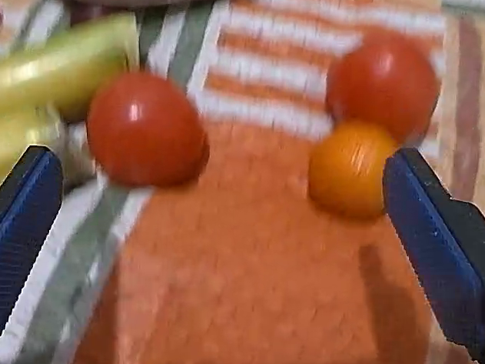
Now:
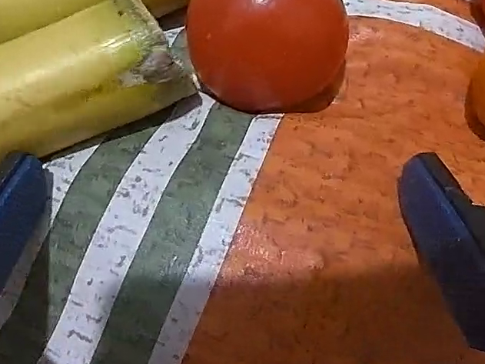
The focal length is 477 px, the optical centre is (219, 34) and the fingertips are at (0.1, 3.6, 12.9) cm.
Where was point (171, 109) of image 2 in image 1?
[77, 183]
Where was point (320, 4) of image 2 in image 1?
[182, 116]
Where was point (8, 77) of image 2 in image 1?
out of view
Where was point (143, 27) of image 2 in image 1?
[55, 127]
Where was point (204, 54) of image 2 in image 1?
[98, 148]
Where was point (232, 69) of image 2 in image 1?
[118, 159]
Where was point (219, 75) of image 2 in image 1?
[109, 163]
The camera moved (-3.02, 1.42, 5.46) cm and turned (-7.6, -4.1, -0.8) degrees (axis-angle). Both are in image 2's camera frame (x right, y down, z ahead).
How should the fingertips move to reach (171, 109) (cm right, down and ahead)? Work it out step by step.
Same point in image 1: (77, 183)
Lens distortion: too large to triangulate
Estimated depth: about 12.7 cm
Right of the camera = (x - centre x) * depth / focal length = (171 - 219) * 12.7 / 477 = -1.3 cm
Down from the camera = (y - centre y) * depth / focal length = (109 - 34) * 12.7 / 477 = 2.0 cm
From the fingertips = (right, down, depth) - fingertips = (-1.3, 2.0, 12.7) - (0.1, 3.6, 12.9) = (-1.4, -1.6, -0.2) cm
Between the fingers? maybe
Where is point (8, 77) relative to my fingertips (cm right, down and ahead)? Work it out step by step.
Same point in image 1: out of view, so can't triangulate
Estimated depth: about 11.1 cm
Right of the camera: about -5.3 cm
Down from the camera: about 1.1 cm
From the fingertips = (right, down, depth) - fingertips = (-5.3, 1.1, 11.1) - (0.1, 3.6, 12.9) = (-5.4, -2.5, -1.8) cm
Between the fingers? no
